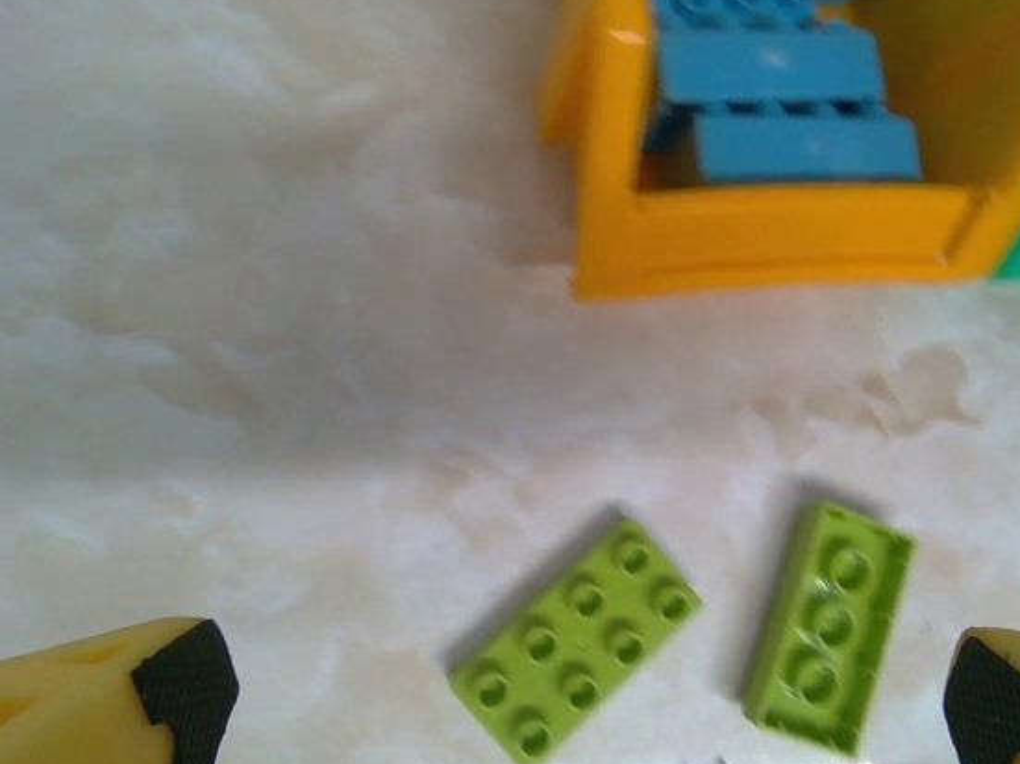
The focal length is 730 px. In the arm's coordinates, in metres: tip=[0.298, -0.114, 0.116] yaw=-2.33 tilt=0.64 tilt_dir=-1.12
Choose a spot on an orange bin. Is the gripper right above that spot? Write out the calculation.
Orange bin: at (778, 250)
Going straight down, the gripper lands at: (485, 576)
Offset right in the image ≈ 0.067 m
Offset up in the image ≈ 0.082 m
Image right, in the arm's axes = (cos(yaw), sin(yaw)) = (cos(-2.33), sin(-2.33)) = (-0.688, -0.725)
Image up, in the arm's axes = (-sin(yaw), cos(yaw)) = (0.725, -0.688)
Move = offset right × image right + offset up × image up = 0.067 × (-0.688, -0.725) + 0.082 × (0.725, -0.688) = (0.013, -0.105) m
New position = tip + move = (0.298, -0.114) + (0.013, -0.105) = (0.311, -0.219) m
Length of the move = √(0.013² + (-0.105)²) = 0.106 m
Lined up (within 0.02 m)? 0.106 ≥ 0.02, so no
